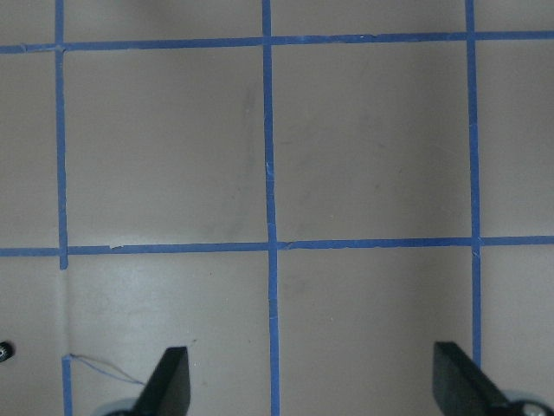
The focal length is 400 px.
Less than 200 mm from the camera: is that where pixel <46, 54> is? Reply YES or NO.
NO
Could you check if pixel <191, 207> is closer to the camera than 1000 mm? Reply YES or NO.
YES
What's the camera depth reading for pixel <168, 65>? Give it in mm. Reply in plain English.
That's 466 mm.
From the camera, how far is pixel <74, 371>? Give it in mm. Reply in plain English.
That's 474 mm.
